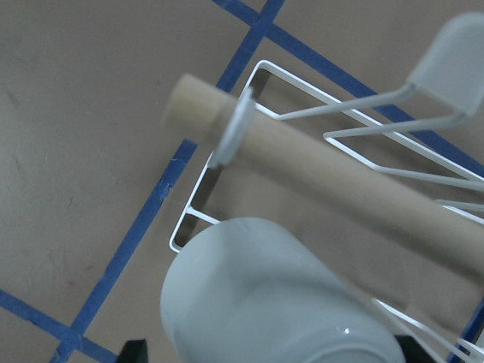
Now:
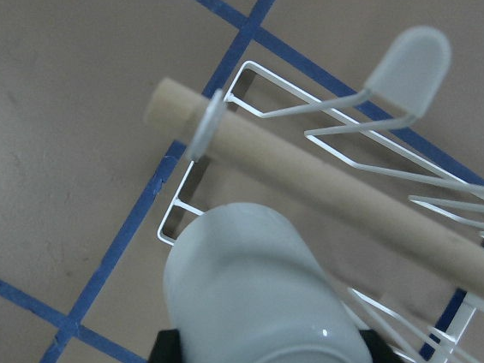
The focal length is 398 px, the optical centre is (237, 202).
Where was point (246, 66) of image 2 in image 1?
[260, 65]
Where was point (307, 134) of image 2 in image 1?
[327, 137]
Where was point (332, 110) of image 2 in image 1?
[353, 111]
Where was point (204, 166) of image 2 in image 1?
[217, 171]
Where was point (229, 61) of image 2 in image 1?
[241, 59]
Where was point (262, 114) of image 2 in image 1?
[278, 116]
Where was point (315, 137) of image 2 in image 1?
[335, 139]
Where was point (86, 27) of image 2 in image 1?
[91, 24]
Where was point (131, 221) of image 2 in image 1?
[137, 228]
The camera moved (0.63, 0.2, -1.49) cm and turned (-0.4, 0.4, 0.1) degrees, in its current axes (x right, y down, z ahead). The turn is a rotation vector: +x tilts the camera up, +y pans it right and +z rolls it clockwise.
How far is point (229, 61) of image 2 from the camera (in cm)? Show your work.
Same point in image 1: (241, 59)
Lens distortion: small
Without the rotation = (241, 59) rotated by (0.4, -0.4, -0.1) degrees = (238, 56)
Parallax in x = 238 - 229 = 9 px, too small to triangulate
Depth ≈ 27.1 cm
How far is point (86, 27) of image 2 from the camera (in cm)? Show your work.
Same point in image 1: (91, 24)
Lens distortion: small
Without the rotation = (91, 24) rotated by (0.4, -0.4, -0.1) degrees = (87, 20)
Parallax in y = 20 - 27 = -7 px, too small to triangulate
Depth ≈ 26.3 cm
